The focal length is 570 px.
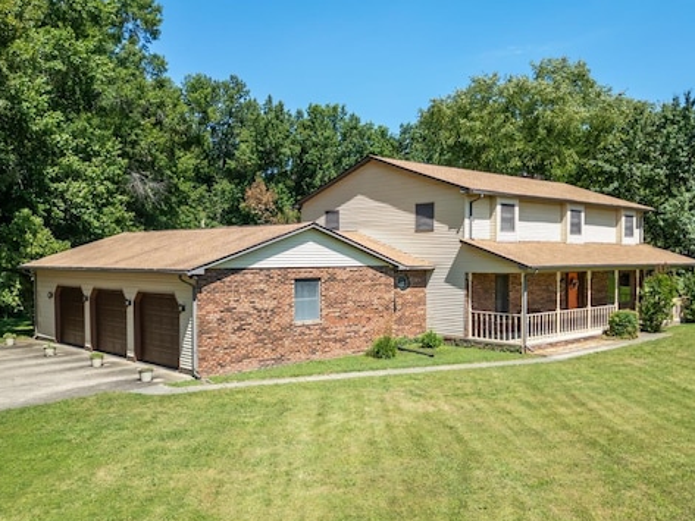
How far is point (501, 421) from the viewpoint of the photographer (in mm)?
10572

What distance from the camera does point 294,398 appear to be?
41.7ft

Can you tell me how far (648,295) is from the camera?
2297 cm

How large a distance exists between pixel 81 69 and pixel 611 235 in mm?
27271

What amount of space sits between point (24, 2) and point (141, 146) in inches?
385

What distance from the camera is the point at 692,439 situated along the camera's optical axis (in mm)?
9241

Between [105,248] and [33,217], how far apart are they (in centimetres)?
529

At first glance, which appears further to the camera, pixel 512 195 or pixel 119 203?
pixel 119 203

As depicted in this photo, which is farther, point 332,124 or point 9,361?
point 332,124

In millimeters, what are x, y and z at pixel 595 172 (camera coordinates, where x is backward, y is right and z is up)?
(-37952, 17078, 6064)

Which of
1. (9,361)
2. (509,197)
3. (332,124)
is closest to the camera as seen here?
(9,361)

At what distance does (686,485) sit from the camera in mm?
7351

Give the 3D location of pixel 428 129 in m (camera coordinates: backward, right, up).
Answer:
(-53.86, 7.76, 12.41)

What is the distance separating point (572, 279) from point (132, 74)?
28137 millimetres

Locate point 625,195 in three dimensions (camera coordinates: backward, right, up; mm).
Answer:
(-32976, 16679, 3892)

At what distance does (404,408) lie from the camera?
1168cm

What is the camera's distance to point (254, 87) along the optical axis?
192ft

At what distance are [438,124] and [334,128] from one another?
1295cm

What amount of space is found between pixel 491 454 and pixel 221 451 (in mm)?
4386

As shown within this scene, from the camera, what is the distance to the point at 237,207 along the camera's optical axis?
5463 cm

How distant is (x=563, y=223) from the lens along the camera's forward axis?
24.5 meters

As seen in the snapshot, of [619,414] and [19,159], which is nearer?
[619,414]

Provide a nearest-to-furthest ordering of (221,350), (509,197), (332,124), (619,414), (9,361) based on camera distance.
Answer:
1. (619,414)
2. (221,350)
3. (9,361)
4. (509,197)
5. (332,124)
